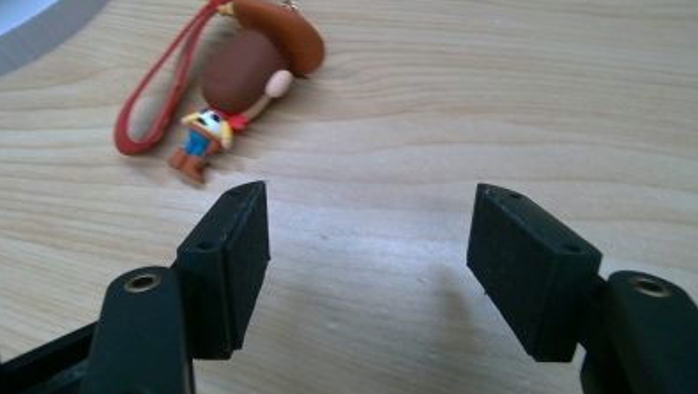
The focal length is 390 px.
Estimate the distance between the camera and the keychain near (230,92). No need to be exact. About 5 inches
How far from the camera would you say pixel (566,154) is? No need to be exact. About 6 inches
Depth reading at pixel (652,103)? No need to be exact. About 6 inches
Looking at this photo, what's the depth of pixel (154,331)? No need to be exact. About 2 inches
Work out how far pixel (281,361) is from the camera's viewpoint. No need to be exact. About 4 inches
Find the depth of pixel (36,234). No need to be exact. About 5 inches
